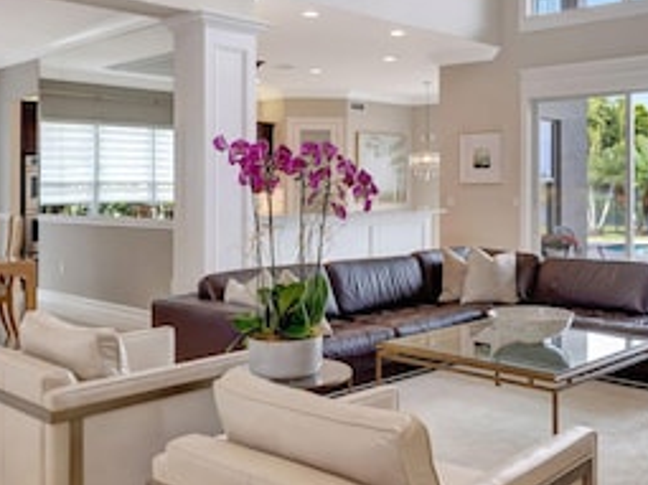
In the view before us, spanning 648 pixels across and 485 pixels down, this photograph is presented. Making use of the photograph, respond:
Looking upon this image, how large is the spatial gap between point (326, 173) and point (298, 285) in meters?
0.44

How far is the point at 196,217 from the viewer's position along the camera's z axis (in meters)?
5.93

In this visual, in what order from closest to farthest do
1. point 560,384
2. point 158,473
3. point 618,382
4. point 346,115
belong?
1. point 158,473
2. point 560,384
3. point 618,382
4. point 346,115

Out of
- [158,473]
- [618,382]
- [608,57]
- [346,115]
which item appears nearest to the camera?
[158,473]

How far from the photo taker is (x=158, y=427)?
287cm

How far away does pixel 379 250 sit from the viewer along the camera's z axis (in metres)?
8.30

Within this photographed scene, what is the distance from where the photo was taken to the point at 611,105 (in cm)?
755

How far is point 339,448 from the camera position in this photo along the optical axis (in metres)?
1.71

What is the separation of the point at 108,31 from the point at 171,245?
225cm

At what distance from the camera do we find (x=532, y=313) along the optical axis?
4.53 m

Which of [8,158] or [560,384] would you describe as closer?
[560,384]

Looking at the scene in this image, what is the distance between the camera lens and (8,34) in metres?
8.19

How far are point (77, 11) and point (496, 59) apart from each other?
4.43 metres

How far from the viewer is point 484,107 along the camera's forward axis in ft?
28.4

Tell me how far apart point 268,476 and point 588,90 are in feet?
22.5

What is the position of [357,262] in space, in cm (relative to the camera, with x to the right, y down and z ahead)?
(26, 13, 561)

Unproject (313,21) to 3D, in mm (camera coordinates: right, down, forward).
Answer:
(-76, -2094, 7086)

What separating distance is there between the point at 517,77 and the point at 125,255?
4510 mm

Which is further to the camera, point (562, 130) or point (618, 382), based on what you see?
point (562, 130)

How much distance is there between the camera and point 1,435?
291cm

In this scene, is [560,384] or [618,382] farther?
[618,382]

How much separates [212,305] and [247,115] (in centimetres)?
211

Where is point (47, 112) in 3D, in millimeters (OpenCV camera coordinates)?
(-2824, -1373, 8202)
